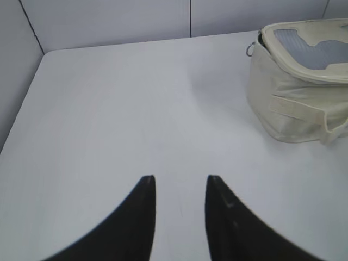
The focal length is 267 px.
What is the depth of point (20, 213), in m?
0.396
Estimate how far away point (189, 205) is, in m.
0.392
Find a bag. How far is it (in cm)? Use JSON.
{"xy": [294, 103], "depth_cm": 39.4}
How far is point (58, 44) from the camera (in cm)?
70.9
